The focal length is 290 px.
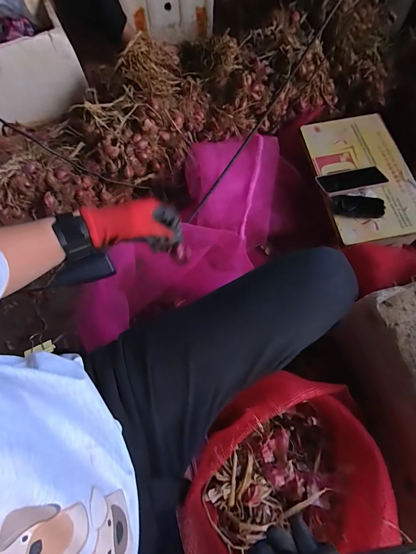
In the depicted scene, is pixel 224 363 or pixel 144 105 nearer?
pixel 224 363

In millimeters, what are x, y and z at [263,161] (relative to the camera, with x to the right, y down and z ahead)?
(161, -333, 854)

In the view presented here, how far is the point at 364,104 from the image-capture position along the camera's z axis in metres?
0.976

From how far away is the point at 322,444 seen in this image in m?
0.493

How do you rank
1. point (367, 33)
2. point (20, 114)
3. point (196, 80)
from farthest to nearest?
point (20, 114)
point (367, 33)
point (196, 80)

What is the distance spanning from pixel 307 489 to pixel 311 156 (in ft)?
2.598

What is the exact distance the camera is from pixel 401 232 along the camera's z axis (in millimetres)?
721

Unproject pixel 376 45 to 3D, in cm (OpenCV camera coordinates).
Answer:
(58.1, -80.2, 103.5)

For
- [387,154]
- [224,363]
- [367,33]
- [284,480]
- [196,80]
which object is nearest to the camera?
[224,363]

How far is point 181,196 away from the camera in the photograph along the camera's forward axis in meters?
0.979

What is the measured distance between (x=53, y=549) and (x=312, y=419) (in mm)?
416

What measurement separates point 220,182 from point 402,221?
47.3 cm

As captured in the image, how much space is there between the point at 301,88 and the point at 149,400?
1015 mm

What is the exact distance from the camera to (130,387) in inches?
13.74

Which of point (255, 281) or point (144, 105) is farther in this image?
point (144, 105)

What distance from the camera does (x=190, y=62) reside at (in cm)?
96.2

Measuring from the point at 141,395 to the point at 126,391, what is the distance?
0.062ft

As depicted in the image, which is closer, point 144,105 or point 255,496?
point 255,496

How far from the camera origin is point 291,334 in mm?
348

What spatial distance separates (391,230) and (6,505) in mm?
831

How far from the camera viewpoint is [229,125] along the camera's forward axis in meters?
0.942

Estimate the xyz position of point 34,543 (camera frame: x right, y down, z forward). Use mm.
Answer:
(-115, 178, 188)

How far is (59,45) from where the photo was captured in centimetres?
103.4
